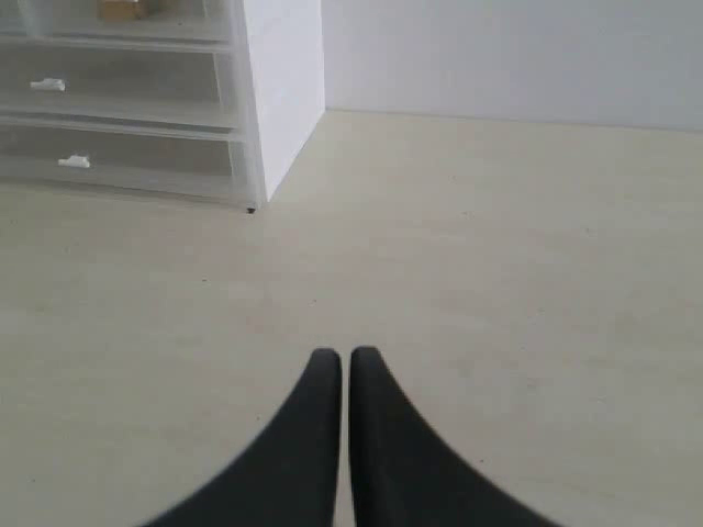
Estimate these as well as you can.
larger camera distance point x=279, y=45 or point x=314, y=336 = Point x=279, y=45
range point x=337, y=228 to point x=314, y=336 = 129 mm
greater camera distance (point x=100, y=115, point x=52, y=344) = Point x=100, y=115
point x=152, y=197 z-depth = 514 mm
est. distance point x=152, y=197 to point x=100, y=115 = 83 mm
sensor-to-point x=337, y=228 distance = 469 mm
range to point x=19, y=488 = 279 mm
